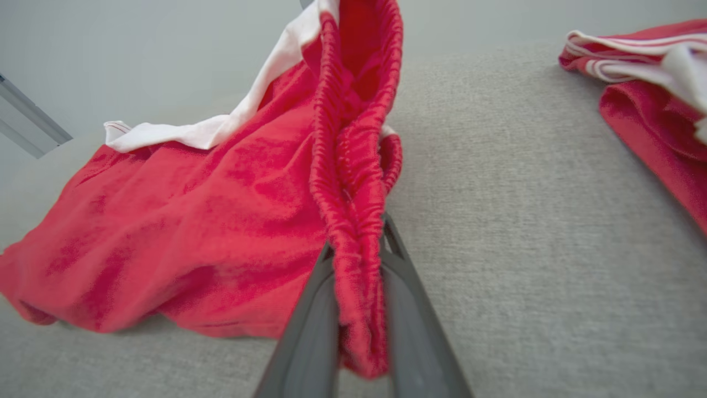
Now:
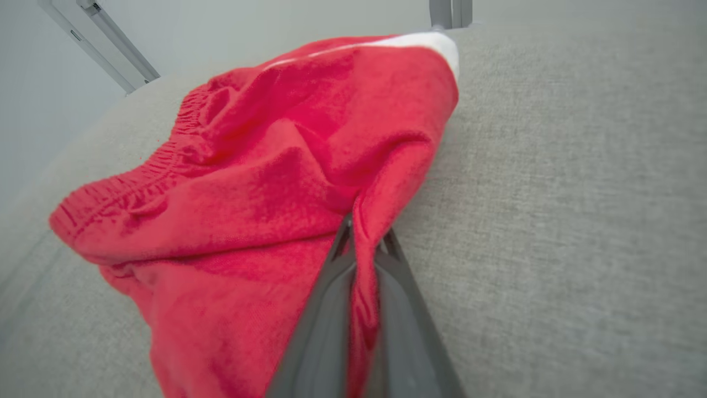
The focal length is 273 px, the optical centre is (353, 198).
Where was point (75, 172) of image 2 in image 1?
out of view
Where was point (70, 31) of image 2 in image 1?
out of view
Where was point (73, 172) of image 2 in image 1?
out of view
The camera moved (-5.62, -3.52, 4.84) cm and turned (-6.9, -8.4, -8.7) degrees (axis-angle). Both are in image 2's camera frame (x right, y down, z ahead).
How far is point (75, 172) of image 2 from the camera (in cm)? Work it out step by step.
In image 1: out of view, so can't triangulate
Depth by eye ~ 28.2 cm
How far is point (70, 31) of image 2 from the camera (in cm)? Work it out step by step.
In image 1: out of view, so can't triangulate
Depth by eye ~ 78.9 cm
